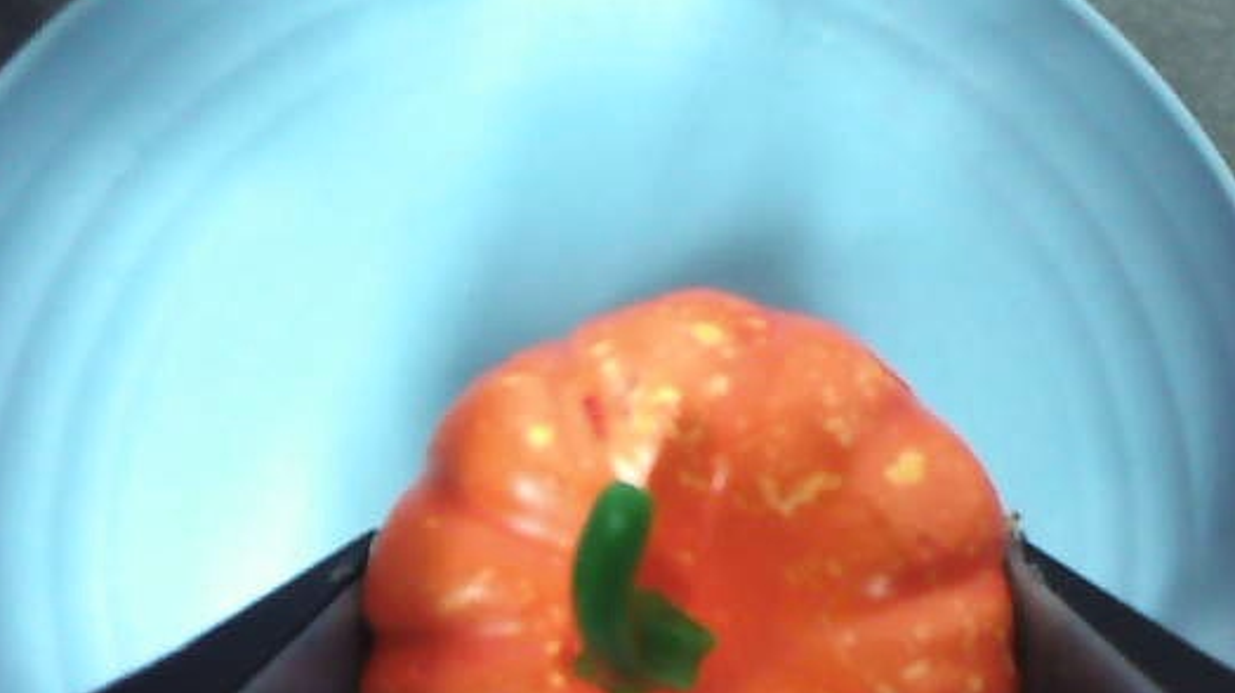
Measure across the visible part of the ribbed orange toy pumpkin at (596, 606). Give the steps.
Physical size ≈ 6.8 cm
Endpoints: (366, 606), (1009, 606)
Apparent size = 1009 - 366 = 643 px
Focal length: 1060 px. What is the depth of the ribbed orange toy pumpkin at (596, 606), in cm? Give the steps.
Distance from the camera = focal length × physical size / apparent size = 1060 × 6.8 / 643 = 11.2 cm
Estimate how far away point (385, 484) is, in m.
0.161
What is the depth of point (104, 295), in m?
0.152
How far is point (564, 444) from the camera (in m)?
0.111
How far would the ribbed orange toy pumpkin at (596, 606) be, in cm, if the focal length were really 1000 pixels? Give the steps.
Distance from the camera = focal length × physical size / apparent size = 1000 × 6.8 / 643 = 10.6 cm
